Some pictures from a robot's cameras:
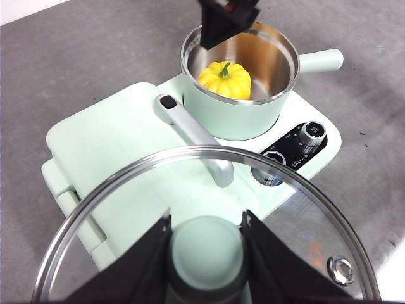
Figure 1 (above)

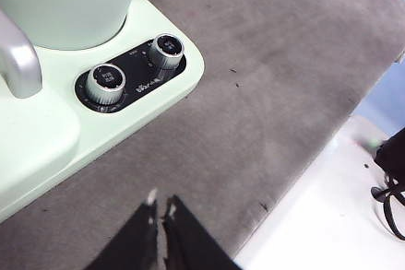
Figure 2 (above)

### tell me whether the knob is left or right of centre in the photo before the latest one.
right

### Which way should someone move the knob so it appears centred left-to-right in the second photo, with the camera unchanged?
right

